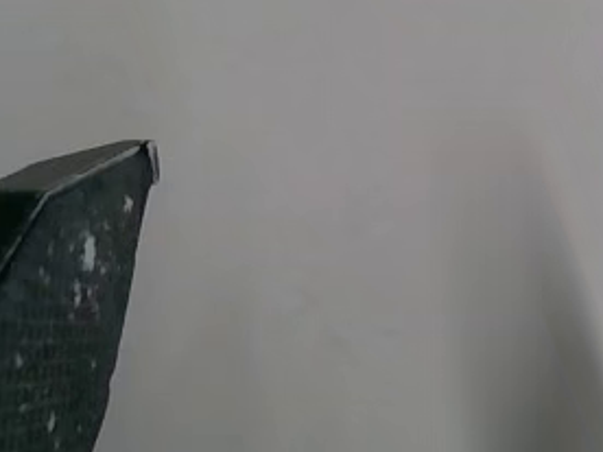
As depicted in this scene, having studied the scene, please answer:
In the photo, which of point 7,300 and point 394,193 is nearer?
point 7,300

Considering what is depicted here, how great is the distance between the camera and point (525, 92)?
0.477 ft

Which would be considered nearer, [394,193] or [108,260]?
[108,260]

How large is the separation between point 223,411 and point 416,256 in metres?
0.036

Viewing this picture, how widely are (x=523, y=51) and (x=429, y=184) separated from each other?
0.122 ft

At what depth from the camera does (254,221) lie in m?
0.123

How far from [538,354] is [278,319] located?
0.037 metres

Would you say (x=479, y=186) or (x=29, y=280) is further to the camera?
(x=479, y=186)

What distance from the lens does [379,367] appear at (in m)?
0.115

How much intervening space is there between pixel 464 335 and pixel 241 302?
31 mm

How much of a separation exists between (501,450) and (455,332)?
1.7cm

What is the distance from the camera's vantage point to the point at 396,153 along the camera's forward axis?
0.134 m

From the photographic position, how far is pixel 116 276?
9.0 centimetres

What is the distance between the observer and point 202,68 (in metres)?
0.135

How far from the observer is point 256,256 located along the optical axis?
12.0cm

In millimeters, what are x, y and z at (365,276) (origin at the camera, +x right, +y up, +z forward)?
(9, -7, 122)

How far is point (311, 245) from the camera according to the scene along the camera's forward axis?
12.3 cm

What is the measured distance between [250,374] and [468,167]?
1.93 inches

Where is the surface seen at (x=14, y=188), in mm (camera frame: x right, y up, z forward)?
(-24, 3, 76)

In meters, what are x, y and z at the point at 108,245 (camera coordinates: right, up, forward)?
(-0.019, -0.002, 0.088)

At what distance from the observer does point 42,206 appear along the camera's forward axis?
73 millimetres
